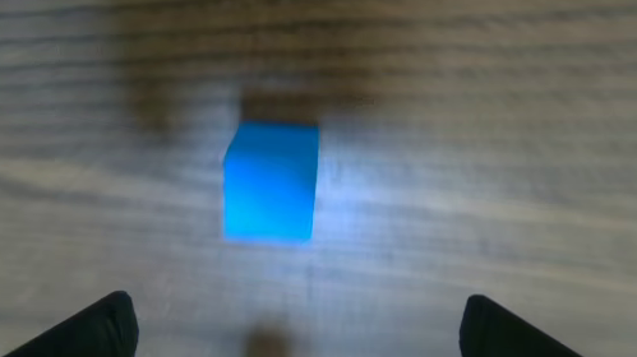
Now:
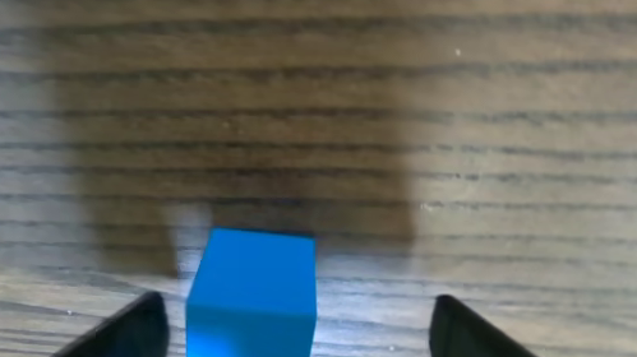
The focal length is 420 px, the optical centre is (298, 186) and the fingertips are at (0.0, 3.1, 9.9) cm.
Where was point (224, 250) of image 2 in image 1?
[250, 132]
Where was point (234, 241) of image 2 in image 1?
[257, 127]
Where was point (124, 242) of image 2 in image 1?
[171, 137]
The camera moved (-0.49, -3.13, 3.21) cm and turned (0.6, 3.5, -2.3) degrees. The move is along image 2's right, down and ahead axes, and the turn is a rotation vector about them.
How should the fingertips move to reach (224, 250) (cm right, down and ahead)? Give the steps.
Match in image 1: (250, 132)
Lens distortion: small
Corrected for the turn = (250, 132) rotated by (-0.6, -3.5, 2.3) degrees = (226, 134)
Parallax in y = 134 − 250 = -116 px
Pixels from centre = 134 − 186 = -52 px
Depth = (focal length × move down − pixels from centre × move ahead) ÷ parallax = (420 × (-3.13) − (-52) × 3.21) ÷ (-116) = (-1314.6 − (-166.92)) ÷ (-116) = -1147.68 ÷ (-116) = 9.9 cm
Right of the camera = (x − centre x) × depth ÷ focal length = (224 − 298) × 9.9 ÷ 420 = -1.7 cm
Down from the camera = (y − centre y) × depth ÷ focal length = (250 − 186) × 9.9 ÷ 420 = 1.5 cm
From the fingertips = (right, down, depth) − fingertips = (-1.7, 1.5, 9.9) − (0.0, 3.1, 9.9) = (-1.7, -1.6, 0.0) cm
Would closing now pinch that exact spot? maybe
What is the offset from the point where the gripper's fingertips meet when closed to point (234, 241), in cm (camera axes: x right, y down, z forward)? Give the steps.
Match in image 1: (257, 127)
Lens distortion: small
Corrected for the turn = (257, 127) rotated by (-0.6, -3.5, 2.3) degrees = (233, 129)
Parallax in y = 129 − 241 = -112 px
Pixels from centre = 129 − 186 = -57 px
Depth = (focal length × move down − pixels from centre × move ahead) ÷ parallax = (420 × (-3.13) − (-57) × 3.21) ÷ (-112) = (-1314.6 − (-182.97)) ÷ (-112) = -1131.63 ÷ (-112) = 10.1 cm
Right of the camera = (x − centre x) × depth ÷ focal length = (234 − 298) × 10.1 ÷ 420 = -1.5 cm
Down from the camera = (y − centre y) × depth ÷ focal length = (241 − 186) × 10.1 ÷ 420 = 1.3 cm
From the fingertips = (right, down, depth) − fingertips = (-1.5, 1.3, 10.1) − (0.0, 3.1, 9.9) = (-1.5, -1.8, 0.2) cm
Would closing now pinch that exact spot? maybe
